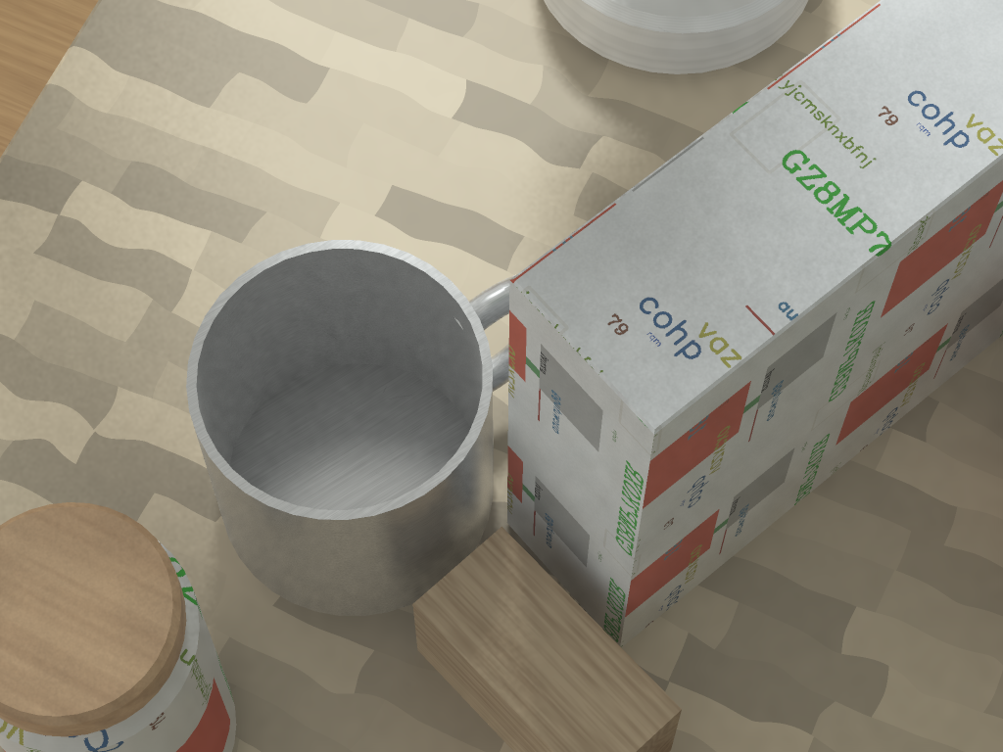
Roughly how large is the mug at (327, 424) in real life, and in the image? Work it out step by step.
True size: about 9.2 cm
Edge pixels: (189, 407), (492, 446)
Apparent size = sqrt((492 - 189)^2 + (446 - 407)^2) = 305 px
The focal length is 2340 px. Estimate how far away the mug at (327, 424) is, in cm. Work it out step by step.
Distance from the camera = focal length * true size / apparent size = 2340 * 9.2 / 305 = 70.6 cm
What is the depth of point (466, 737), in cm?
73.8
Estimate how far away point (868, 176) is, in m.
0.612
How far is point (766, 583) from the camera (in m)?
0.759
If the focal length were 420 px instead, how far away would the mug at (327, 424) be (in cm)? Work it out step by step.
Distance from the camera = focal length * true size / apparent size = 420 * 9.2 / 305 = 12.7 cm
